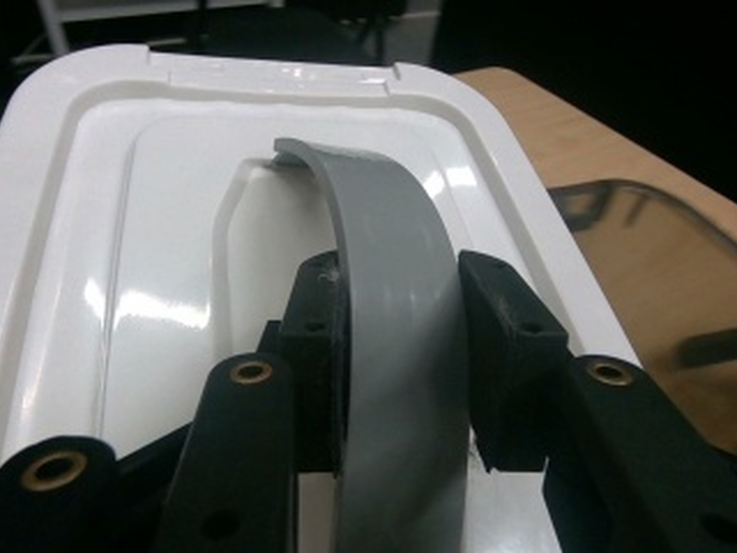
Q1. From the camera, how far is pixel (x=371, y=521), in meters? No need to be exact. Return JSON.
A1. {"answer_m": 0.07}

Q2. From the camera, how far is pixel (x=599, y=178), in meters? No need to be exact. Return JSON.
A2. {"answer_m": 0.53}

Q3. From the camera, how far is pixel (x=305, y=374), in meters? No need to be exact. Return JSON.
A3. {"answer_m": 0.07}

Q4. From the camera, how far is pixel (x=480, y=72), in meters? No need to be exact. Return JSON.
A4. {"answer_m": 0.69}

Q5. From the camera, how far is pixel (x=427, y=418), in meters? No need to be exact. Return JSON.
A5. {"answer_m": 0.08}

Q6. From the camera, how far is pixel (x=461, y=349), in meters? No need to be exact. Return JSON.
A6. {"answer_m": 0.08}

